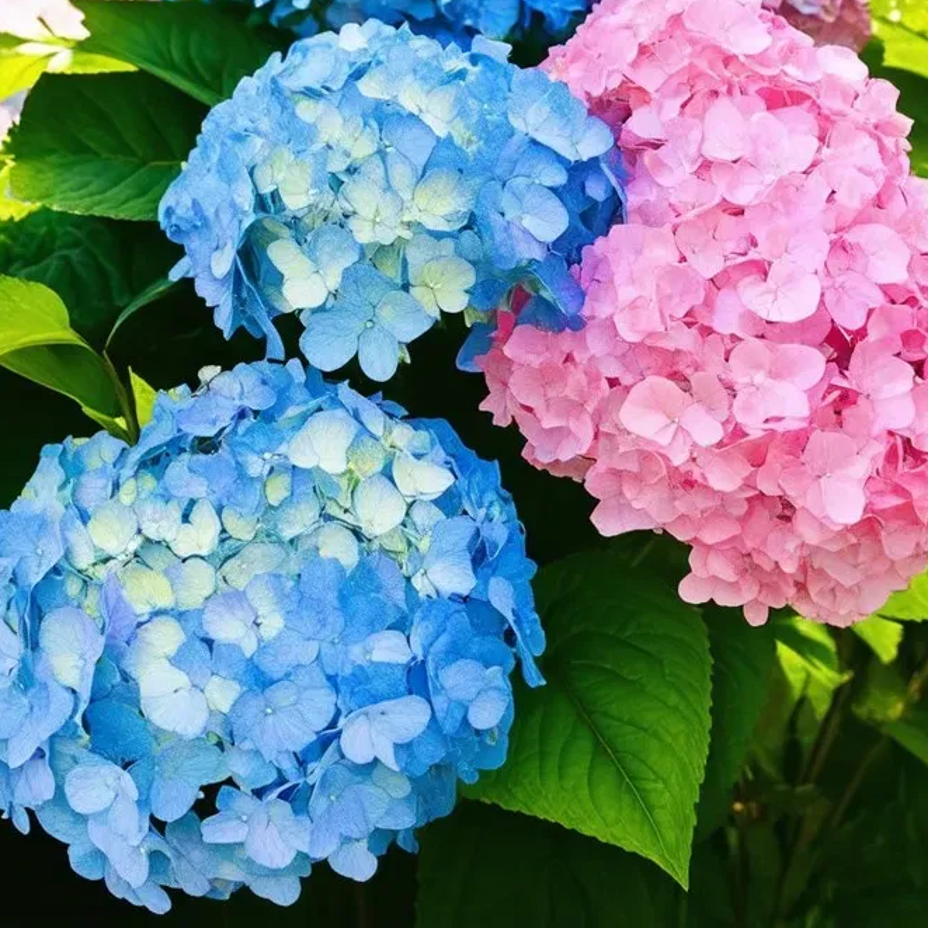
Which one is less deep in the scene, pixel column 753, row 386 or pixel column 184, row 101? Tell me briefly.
Pixel column 753, row 386, by the look of it.

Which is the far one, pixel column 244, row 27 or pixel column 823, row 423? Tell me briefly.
Pixel column 244, row 27, it's more distant.

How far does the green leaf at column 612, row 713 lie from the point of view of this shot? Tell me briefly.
86.8 cm, roughly.

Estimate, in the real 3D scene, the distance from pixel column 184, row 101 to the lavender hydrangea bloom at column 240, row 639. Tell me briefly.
About 30.6 cm.

